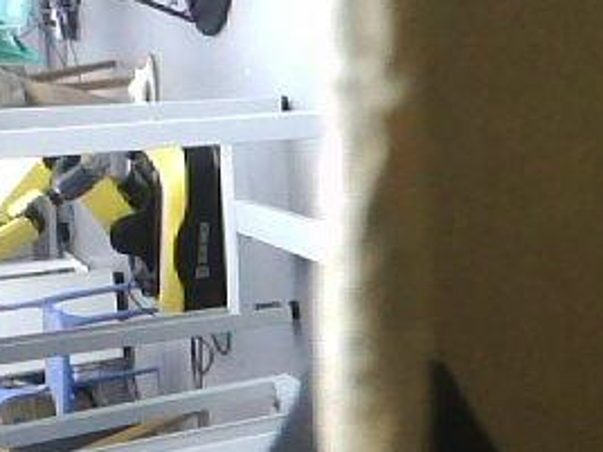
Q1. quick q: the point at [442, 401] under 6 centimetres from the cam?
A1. no

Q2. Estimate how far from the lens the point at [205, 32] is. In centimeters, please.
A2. 431 centimetres

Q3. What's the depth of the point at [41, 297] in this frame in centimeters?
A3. 560 centimetres

